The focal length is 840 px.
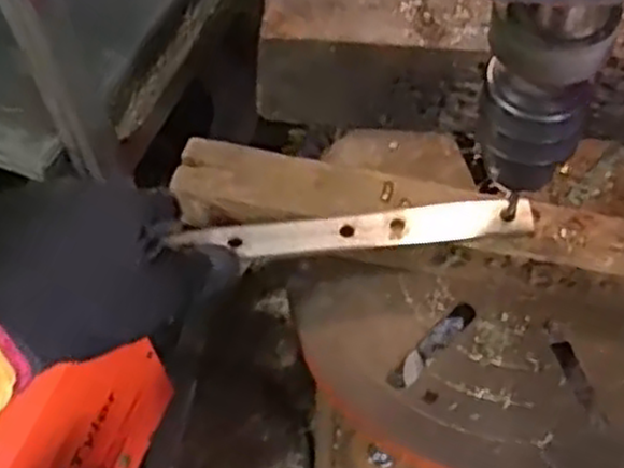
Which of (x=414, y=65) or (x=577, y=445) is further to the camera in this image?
(x=414, y=65)

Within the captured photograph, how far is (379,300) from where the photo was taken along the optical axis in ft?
1.796

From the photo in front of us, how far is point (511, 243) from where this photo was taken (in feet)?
1.717

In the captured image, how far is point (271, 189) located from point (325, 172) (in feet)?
0.122

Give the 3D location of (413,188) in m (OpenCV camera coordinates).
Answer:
(0.068, -0.028, 0.551)

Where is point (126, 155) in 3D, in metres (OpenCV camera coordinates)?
(-0.193, -0.080, 0.935)

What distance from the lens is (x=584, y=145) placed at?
0.616m

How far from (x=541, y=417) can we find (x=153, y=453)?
74.5cm

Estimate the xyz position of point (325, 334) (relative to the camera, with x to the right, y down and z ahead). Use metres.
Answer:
(0.010, 0.065, 0.534)

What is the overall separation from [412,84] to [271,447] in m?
0.674

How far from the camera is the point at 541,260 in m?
0.514

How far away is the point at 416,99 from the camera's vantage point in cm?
60.5

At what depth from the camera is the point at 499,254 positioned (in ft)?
1.731

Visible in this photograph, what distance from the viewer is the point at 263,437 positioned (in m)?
1.137

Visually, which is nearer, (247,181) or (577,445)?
(577,445)

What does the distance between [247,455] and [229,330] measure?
0.189 metres

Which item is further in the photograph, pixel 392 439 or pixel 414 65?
pixel 414 65

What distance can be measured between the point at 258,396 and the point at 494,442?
28.02 inches

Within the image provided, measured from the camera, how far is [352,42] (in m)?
0.568

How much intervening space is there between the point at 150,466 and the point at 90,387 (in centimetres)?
28.6

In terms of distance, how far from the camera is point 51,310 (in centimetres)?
43.2
